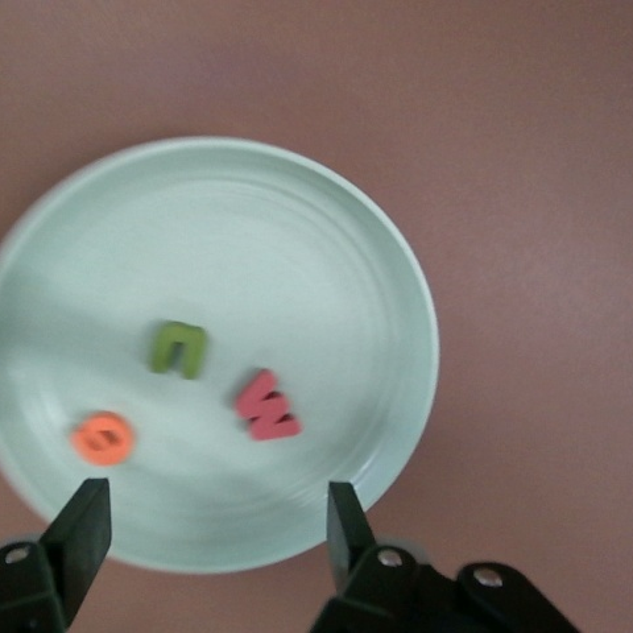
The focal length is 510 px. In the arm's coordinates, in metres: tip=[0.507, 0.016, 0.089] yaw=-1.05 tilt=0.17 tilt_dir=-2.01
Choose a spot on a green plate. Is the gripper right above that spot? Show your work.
Green plate: at (232, 238)
Going straight down, the gripper lands at: (213, 399)
Offset right in the image ≈ 0.011 m
Offset up in the image ≈ 0.077 m
Image right, in the arm's axes = (cos(yaw), sin(yaw)) = (cos(-1.05), sin(-1.05)) = (0.498, -0.867)
Image up, in the arm's axes = (-sin(yaw), cos(yaw)) = (0.867, 0.498)
Move = offset right × image right + offset up × image up = 0.011 × (0.498, -0.867) + 0.077 × (0.867, 0.498) = (0.072, 0.029) m
Goal = tip + move = (0.507, 0.016) + (0.072, 0.029) = (0.579, 0.045) m
Distance to move = √(0.072² + 0.029²) = 0.078 m
Lined up (within 0.02 m)? 0.078 ≥ 0.02, so no
